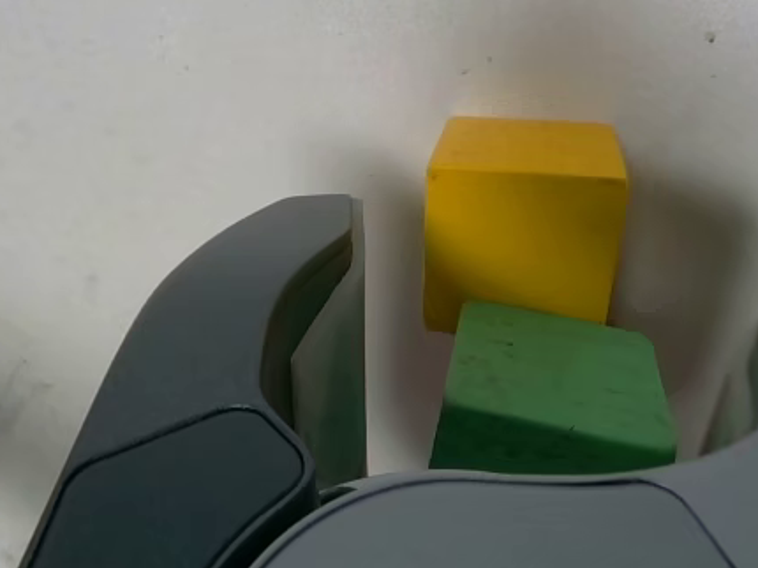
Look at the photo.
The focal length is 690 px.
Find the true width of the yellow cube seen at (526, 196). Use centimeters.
3.9 centimeters
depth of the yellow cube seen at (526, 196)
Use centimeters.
About 13.7 centimeters from the camera.
